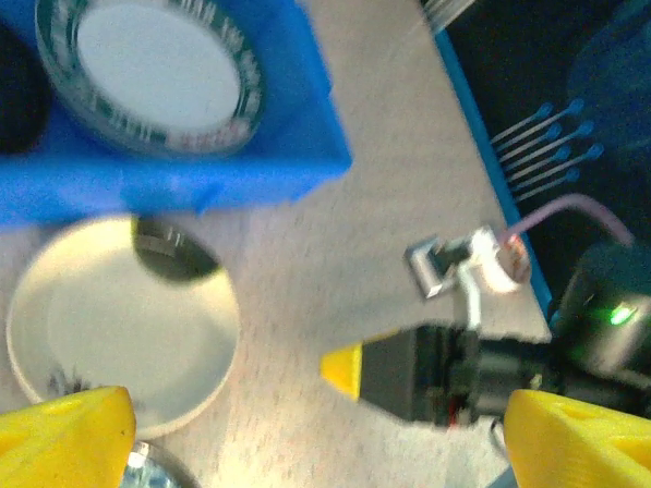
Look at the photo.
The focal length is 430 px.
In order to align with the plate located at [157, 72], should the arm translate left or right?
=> Left.
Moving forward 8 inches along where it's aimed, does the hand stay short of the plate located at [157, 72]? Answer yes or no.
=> Yes.
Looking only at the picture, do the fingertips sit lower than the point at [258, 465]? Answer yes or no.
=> No.
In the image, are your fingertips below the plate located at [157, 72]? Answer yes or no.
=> Yes.
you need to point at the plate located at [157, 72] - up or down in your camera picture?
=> Up.
